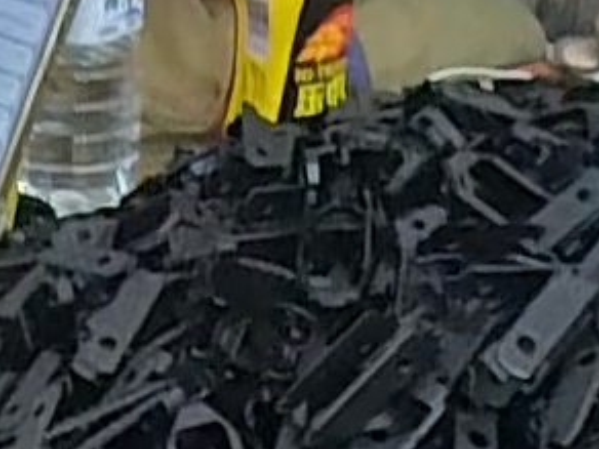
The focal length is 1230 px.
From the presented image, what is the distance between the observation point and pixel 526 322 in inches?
13.70

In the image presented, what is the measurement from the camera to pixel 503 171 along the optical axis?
420 millimetres

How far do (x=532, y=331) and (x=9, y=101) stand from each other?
27.3cm

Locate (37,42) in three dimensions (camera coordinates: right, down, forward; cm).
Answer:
(-11.3, -7.9, 52.3)

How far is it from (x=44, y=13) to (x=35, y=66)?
0.077 feet

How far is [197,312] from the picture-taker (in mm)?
405

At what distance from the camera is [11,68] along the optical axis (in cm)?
52.2

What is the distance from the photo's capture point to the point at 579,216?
0.409 meters

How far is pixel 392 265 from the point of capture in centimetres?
39.9

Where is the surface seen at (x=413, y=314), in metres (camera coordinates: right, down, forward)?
(0.034, 0.027, 0.374)

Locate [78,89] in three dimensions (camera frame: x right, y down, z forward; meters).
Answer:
(-0.109, -0.067, 0.602)

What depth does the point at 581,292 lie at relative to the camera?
1.180ft

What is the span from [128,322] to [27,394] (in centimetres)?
4.2

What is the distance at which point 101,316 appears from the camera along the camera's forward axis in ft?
1.291

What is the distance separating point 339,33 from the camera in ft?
2.187
